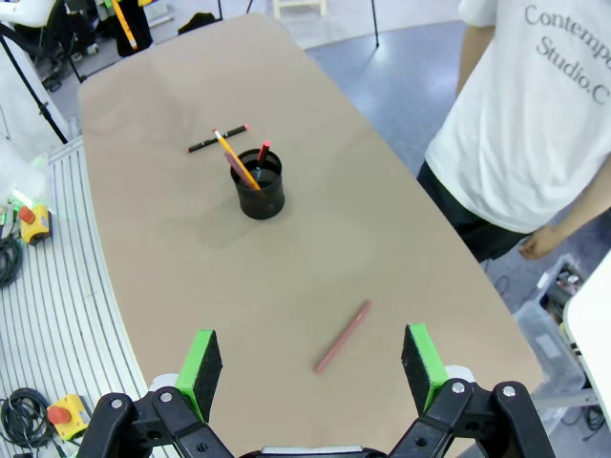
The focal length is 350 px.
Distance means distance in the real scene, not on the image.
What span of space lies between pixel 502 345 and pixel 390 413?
23.0cm

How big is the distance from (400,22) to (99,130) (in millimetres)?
2731

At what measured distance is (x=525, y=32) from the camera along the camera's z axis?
399 millimetres

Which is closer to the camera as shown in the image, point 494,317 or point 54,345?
point 494,317

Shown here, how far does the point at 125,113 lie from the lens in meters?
0.728

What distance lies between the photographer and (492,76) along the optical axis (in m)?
0.517

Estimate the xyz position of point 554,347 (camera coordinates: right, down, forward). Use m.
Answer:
(1.178, 0.514, 1.285)

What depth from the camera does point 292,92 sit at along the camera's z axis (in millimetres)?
748

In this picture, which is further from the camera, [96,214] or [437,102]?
[437,102]

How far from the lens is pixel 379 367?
1.655 ft

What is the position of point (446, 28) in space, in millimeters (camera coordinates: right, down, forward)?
(1256, -1885, 2508)

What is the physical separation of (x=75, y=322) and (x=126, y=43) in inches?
66.10

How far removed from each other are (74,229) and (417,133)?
1842mm

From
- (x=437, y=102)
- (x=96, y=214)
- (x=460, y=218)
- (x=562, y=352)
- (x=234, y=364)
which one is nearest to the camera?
(x=234, y=364)

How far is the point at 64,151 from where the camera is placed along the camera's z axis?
85.7 centimetres

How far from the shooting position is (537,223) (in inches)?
26.13

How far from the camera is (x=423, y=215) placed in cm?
61.7

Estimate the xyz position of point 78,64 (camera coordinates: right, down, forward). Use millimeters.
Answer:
(-1909, -1474, 2203)

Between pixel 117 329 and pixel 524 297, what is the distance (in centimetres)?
174.6

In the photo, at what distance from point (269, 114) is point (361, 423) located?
62.2 cm

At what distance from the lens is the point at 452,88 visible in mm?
2140

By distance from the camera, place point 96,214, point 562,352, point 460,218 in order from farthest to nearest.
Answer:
point 562,352 > point 460,218 > point 96,214

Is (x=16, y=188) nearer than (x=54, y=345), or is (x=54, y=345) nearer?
(x=54, y=345)
